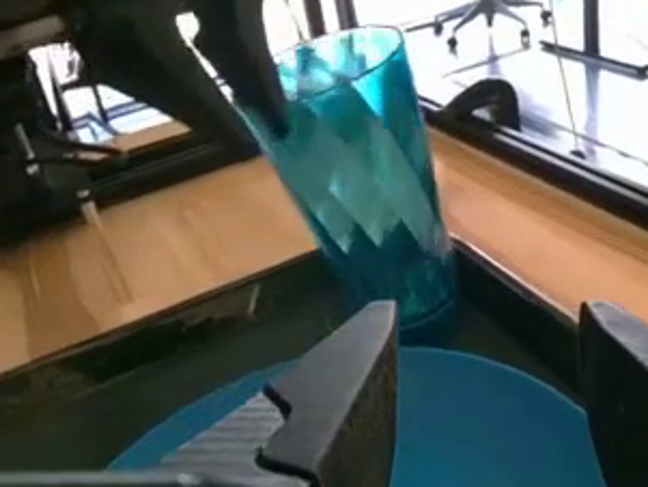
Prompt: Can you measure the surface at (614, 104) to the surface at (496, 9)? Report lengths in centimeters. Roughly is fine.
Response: Approx. 107 centimeters

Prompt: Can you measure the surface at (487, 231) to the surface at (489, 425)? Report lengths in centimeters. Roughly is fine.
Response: Approx. 20 centimeters

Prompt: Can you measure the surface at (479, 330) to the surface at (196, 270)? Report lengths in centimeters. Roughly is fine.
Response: Approx. 22 centimeters

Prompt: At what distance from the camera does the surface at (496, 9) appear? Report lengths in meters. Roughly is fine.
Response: Approx. 3.47 meters

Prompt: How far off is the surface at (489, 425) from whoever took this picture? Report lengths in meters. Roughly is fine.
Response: Approx. 0.31 meters

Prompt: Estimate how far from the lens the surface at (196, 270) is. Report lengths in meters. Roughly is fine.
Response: Approx. 0.53 meters

